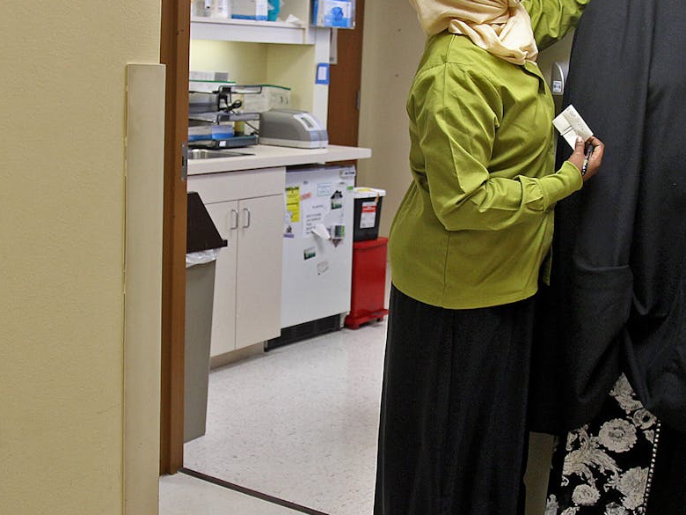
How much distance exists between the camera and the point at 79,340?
1.20 m

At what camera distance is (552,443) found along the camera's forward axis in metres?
2.70

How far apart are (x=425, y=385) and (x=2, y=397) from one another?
1.31 metres

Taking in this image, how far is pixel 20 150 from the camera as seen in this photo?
3.58ft

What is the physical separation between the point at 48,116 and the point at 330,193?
12.1 feet

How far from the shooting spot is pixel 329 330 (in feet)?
16.7

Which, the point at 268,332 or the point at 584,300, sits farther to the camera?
the point at 268,332

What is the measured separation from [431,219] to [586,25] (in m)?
0.56

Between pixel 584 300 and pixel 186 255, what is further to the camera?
pixel 186 255

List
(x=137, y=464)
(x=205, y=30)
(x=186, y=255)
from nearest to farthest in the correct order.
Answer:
1. (x=137, y=464)
2. (x=186, y=255)
3. (x=205, y=30)

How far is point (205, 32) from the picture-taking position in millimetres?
4489

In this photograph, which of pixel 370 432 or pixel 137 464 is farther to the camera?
pixel 370 432

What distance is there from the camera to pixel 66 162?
1146mm

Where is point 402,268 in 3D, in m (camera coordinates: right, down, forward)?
(0.13, 0.02, 2.31)

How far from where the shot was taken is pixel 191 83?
4.56 meters

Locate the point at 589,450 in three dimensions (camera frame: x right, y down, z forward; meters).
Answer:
(0.57, 0.44, 2.44)

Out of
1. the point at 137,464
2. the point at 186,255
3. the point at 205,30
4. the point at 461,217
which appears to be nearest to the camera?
the point at 137,464

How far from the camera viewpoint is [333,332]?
201 inches

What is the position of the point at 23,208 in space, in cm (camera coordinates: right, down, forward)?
(-34, -5, 110)

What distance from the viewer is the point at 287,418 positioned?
392 centimetres

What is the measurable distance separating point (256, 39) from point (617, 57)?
2.76 m

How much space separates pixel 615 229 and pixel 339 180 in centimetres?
272

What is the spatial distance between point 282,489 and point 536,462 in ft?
3.06
